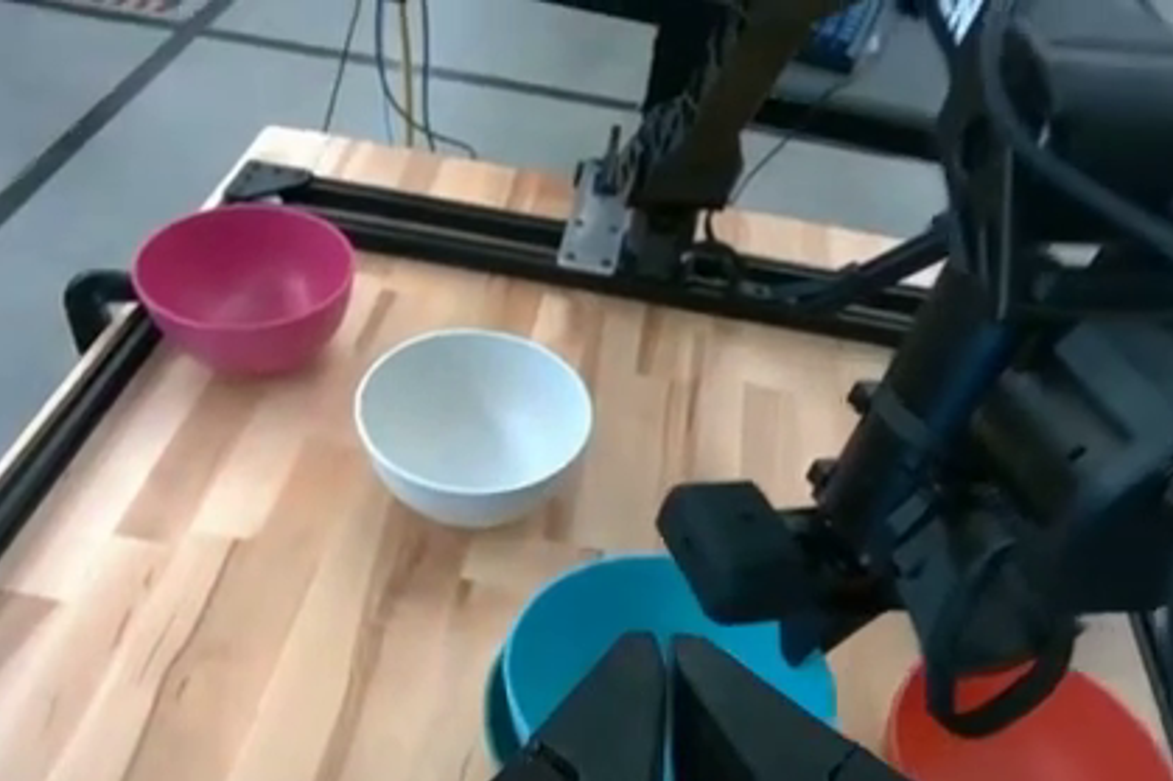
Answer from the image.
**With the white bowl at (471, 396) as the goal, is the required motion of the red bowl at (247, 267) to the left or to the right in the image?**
right

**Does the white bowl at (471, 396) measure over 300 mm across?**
no

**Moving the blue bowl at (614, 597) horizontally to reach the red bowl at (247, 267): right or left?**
left

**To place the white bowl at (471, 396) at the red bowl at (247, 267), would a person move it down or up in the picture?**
up

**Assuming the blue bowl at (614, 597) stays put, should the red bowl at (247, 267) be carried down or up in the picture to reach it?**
down

